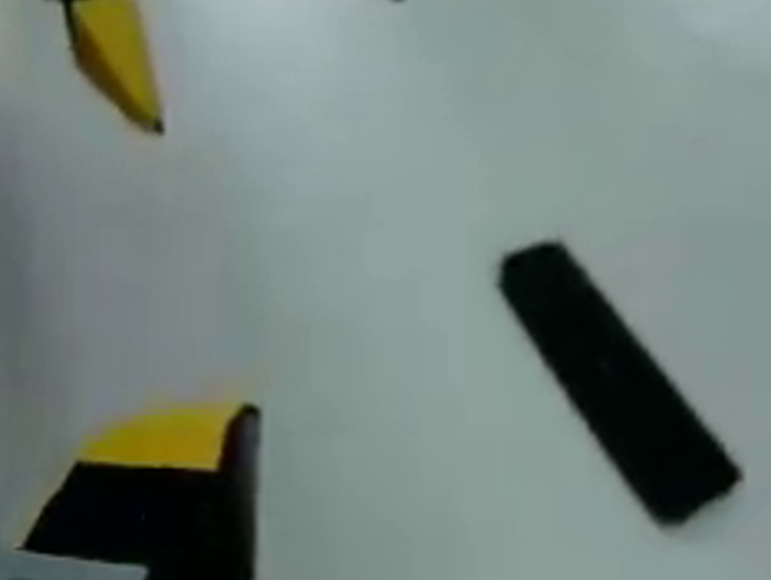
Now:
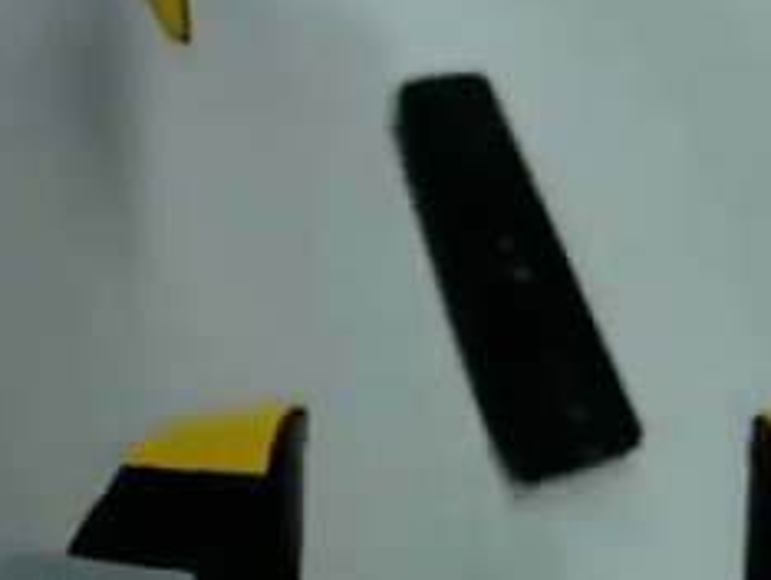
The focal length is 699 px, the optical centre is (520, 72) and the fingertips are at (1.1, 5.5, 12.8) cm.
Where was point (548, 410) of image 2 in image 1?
[666, 465]
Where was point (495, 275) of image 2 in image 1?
[589, 367]
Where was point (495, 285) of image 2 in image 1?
[593, 374]
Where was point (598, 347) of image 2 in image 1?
[684, 408]
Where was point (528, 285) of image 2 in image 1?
[610, 371]
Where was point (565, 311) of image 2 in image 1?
[652, 386]
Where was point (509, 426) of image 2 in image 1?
[644, 482]
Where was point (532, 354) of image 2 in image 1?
[646, 429]
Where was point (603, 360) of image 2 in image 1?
[690, 417]
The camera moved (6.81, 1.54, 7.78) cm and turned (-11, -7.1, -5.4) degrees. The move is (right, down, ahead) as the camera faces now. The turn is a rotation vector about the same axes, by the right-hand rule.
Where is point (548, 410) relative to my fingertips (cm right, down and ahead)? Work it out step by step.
Same point in image 1: (666, 465)
Lens distortion: too large to triangulate
Depth by eye ≈ 17.7 cm
Right of the camera ≈ 0.8 cm
Down from the camera ≈ 9.3 cm
Offset = (right, down, depth) − fingertips = (0.8, 9.3, 17.7) − (1.1, 5.5, 12.8) = (-0.3, 3.8, 4.9) cm
Would closing now pinch that exact spot? no
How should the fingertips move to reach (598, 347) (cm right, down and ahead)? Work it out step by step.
Same point in image 1: (684, 408)
Lens distortion: too large to triangulate
Depth by eye ≈ 19.3 cm
Right of the camera ≈ 2.3 cm
Down from the camera ≈ 8.1 cm
Offset = (right, down, depth) − fingertips = (2.3, 8.1, 19.3) − (1.1, 5.5, 12.8) = (1.2, 2.6, 6.5) cm
Would closing now pinch that exact spot? no
